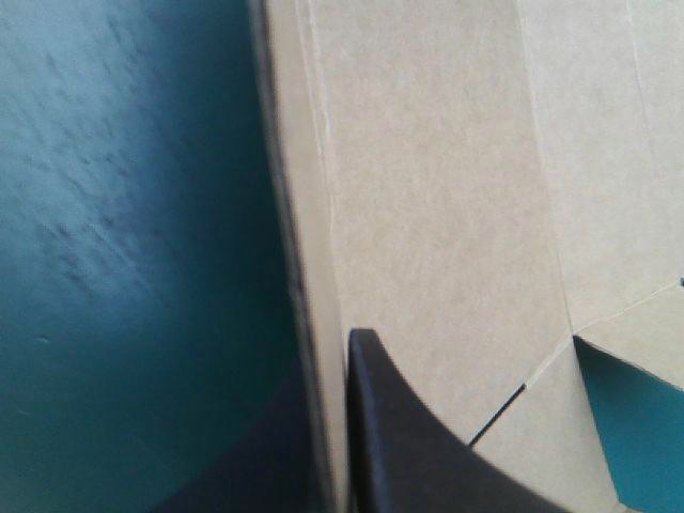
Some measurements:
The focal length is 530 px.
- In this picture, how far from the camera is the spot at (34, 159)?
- 23.7 cm
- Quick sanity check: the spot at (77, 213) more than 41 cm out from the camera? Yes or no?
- no
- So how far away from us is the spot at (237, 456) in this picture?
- 7.1 cm
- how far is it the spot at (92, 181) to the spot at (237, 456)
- 20.7 cm
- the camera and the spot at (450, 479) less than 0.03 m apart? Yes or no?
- no
